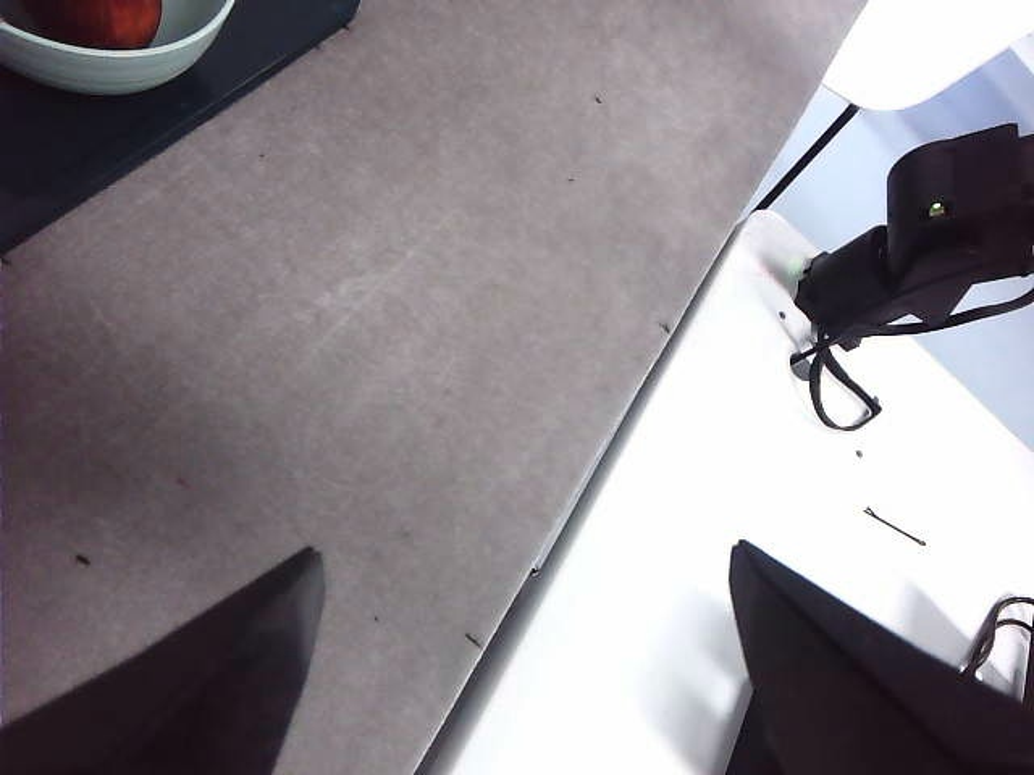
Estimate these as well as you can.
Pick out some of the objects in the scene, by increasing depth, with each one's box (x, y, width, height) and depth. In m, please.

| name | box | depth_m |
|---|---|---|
| black tray | [0, 0, 359, 255] | 0.308 |
| light gray bowl | [0, 0, 234, 95] | 0.330 |

